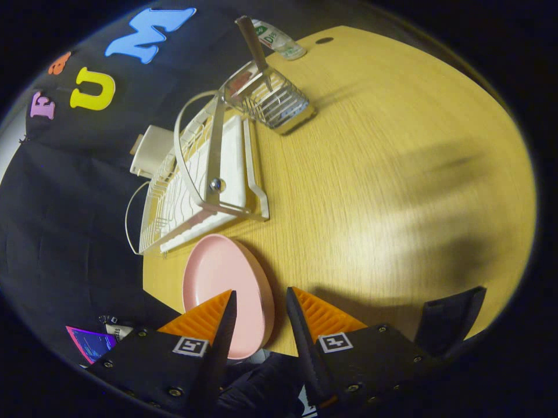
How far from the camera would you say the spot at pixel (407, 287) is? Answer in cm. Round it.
approximately 11 centimetres
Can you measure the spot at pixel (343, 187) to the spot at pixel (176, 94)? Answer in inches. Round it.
approximately 31 inches
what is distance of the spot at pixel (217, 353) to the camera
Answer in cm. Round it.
approximately 6 centimetres
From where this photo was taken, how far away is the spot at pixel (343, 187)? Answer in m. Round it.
approximately 0.17 metres
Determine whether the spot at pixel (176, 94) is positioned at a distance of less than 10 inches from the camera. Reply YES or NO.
NO
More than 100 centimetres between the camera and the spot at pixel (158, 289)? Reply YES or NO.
NO
